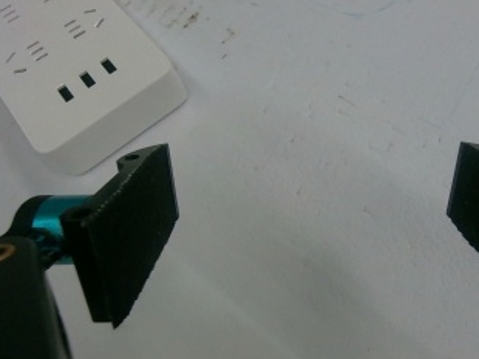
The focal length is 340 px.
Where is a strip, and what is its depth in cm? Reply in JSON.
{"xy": [59, 70], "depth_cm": 19.3}
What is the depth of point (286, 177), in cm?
19.3
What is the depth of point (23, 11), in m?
0.214
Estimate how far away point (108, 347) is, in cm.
16.3
